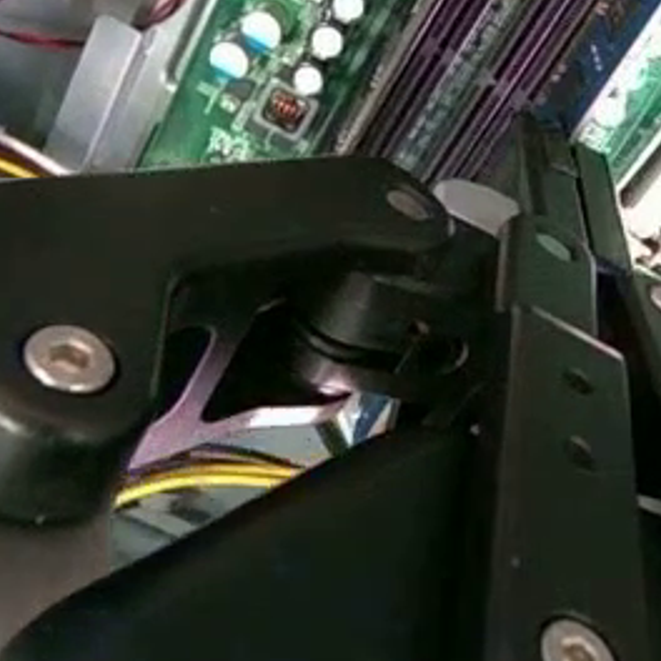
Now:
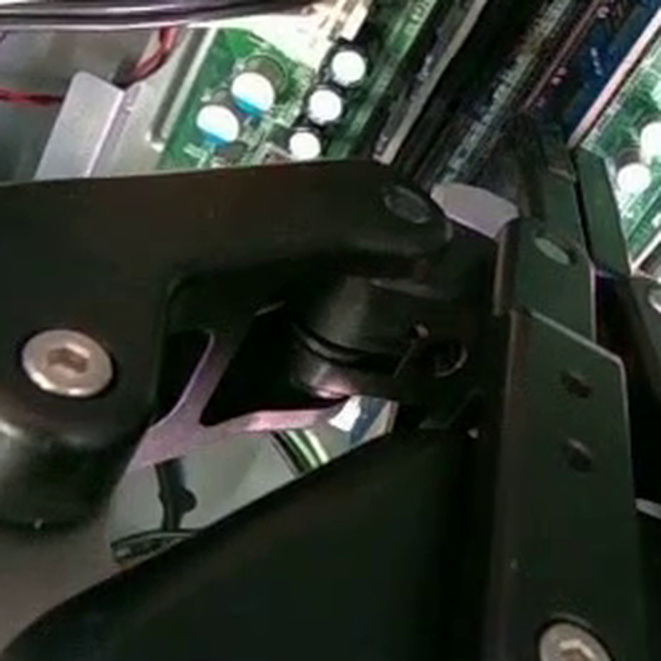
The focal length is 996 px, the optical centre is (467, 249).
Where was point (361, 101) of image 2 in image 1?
[360, 40]
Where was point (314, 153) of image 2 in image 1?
[315, 91]
